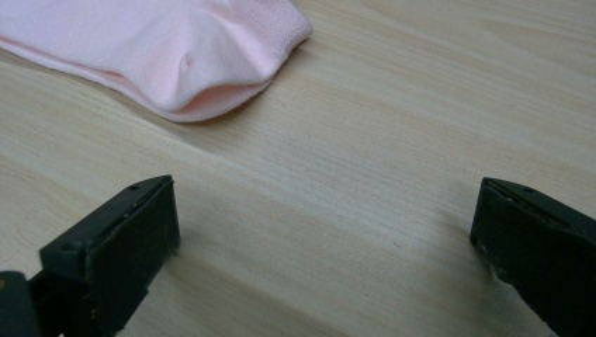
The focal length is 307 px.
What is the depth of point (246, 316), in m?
0.09
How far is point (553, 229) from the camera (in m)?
0.06
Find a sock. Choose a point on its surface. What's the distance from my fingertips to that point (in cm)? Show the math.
Where the fingertips would meet: pixel (321, 186), depth ≈ 11.2 cm
Sock: pixel (174, 48), depth ≈ 12.7 cm
Forward = object depth − fingertip depth = 12.7 − 11.2 = 1.5 cm
Right of the fingertips ≈ -6.0 cm
Down from the fingertips ≈ -5.7 cm
Distance = √(forward² + right² + down²) = √(1.5² + (-6.0)² + (-5.7)²) = 8.4 cm
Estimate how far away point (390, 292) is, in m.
0.09
